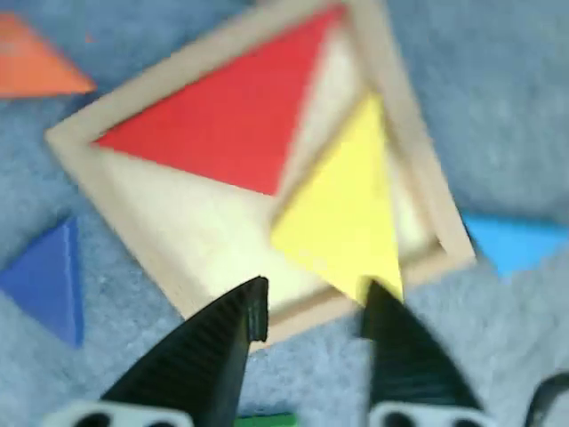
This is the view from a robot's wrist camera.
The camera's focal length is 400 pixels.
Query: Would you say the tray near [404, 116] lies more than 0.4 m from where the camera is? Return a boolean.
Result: False
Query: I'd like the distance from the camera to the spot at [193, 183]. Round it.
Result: 0.16 m
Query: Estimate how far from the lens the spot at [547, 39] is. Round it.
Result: 0.14 m
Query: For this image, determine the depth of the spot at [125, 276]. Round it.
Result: 0.18 m
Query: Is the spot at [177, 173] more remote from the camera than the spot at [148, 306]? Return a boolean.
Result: False
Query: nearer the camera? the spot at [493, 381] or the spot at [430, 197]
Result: The spot at [430, 197]
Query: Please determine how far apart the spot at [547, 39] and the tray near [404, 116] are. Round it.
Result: 0.05 m
